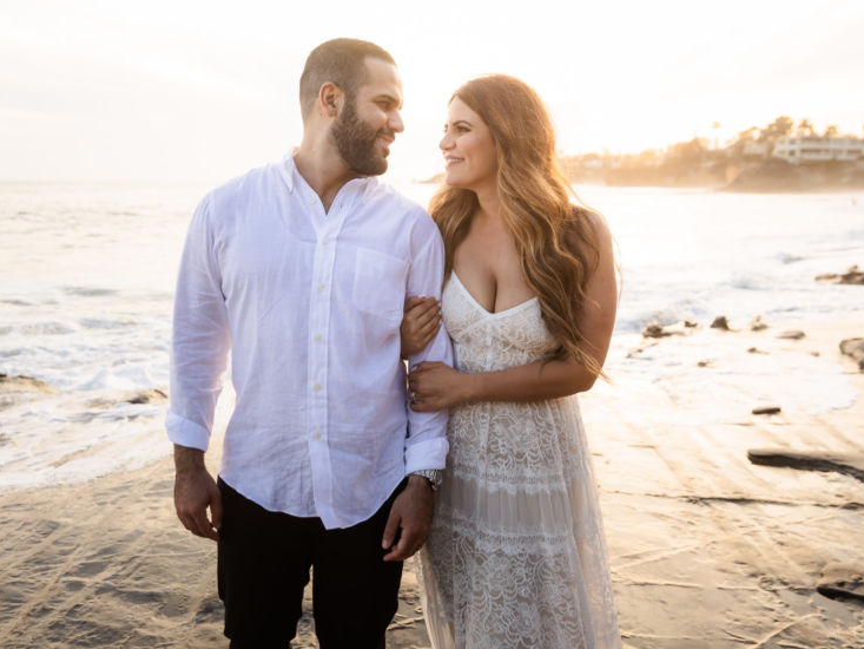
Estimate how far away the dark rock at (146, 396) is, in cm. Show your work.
Edge pixels: (126, 401), (165, 392)
Real size ≈ 39.6 cm
Size in the image = √((165 − 126)² + (401 − 392)²) = 40 px
Focal length ≈ 680 px
Distance from the camera = focal length × real size / size in the image = 680 × 39.6 / 40 = 673.2 cm
